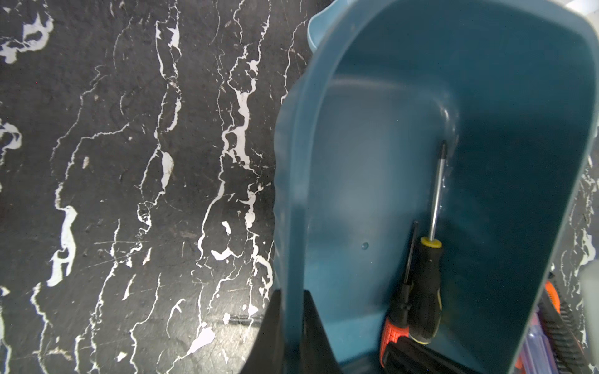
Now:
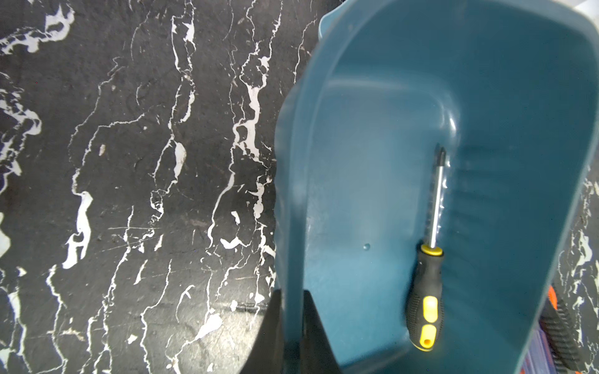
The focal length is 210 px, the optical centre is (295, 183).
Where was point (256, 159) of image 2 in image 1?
[247, 167]
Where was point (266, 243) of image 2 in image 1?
[258, 253]
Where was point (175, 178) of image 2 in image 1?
[162, 189]
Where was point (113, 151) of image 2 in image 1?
[97, 164]
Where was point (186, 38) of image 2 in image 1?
[171, 44]
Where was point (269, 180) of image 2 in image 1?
[260, 188]
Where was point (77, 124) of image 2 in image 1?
[59, 136]
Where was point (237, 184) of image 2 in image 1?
[227, 193]
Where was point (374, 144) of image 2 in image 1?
[366, 150]
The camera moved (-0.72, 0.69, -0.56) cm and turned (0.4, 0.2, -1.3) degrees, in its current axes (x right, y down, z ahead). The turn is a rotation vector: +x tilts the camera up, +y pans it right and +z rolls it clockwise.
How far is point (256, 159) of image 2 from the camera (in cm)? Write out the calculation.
In image 1: (247, 167)
Lens distortion: small
Corrected for the turn = (247, 167) rotated by (-0.4, -0.2, 1.3) degrees = (247, 167)
Shift in x = 247 − 256 = -9 px, too small to triangulate
Estimated depth ≈ 18.2 cm
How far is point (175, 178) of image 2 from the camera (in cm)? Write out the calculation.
In image 1: (162, 189)
Lens distortion: small
Corrected for the turn = (162, 189) rotated by (-0.4, -0.2, 1.3) degrees = (161, 187)
Shift in x = 161 − 175 = -14 px
Pixels from centre = 161 − 295 = -134 px
Depth = (focal length × move right − pixels from centre × move ahead) ÷ shift = (210 × (-0.72) − (-134) × (-0.56)) ÷ (-14) = (-151.2 − 75.04) ÷ (-14) = -226.24 ÷ (-14) = 16.2 cm
